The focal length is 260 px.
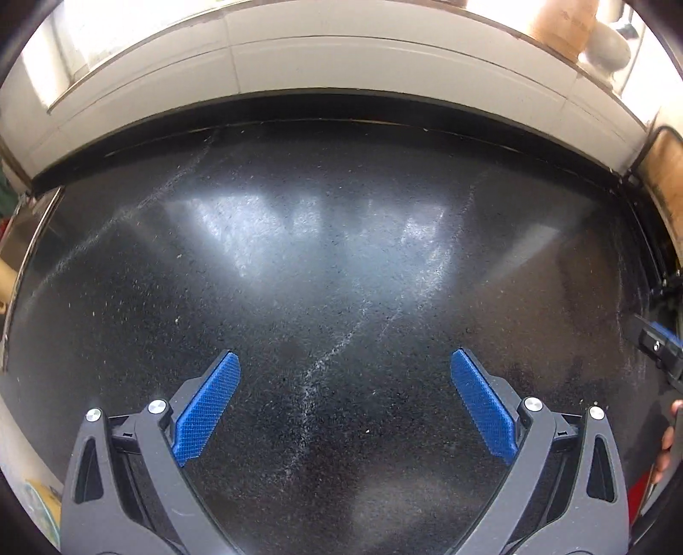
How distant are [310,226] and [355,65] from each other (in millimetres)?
196

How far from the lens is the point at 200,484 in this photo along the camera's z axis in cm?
11.7

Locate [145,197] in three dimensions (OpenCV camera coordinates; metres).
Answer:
(-0.216, -0.089, 0.217)

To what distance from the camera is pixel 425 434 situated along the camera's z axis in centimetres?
14.0

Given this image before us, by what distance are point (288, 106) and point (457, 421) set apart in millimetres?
340

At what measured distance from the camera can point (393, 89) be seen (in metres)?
0.239

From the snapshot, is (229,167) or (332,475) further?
(229,167)

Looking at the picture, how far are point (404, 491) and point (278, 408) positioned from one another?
9.8 cm

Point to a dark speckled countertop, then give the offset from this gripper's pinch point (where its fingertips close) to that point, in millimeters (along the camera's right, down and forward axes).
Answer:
[342, 265], offset (-1, -45, 58)

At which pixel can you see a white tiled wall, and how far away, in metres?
(325, 64), 0.217 metres

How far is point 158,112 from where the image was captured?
241mm

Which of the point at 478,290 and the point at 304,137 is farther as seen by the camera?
the point at 304,137

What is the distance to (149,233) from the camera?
0.197 m

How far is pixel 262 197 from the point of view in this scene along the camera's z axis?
0.214 metres

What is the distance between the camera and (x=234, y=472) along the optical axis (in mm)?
125

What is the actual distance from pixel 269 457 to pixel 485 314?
178mm

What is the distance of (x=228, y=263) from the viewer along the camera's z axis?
0.611 ft

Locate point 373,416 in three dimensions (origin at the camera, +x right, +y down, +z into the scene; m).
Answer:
(0.018, 0.084, 0.146)
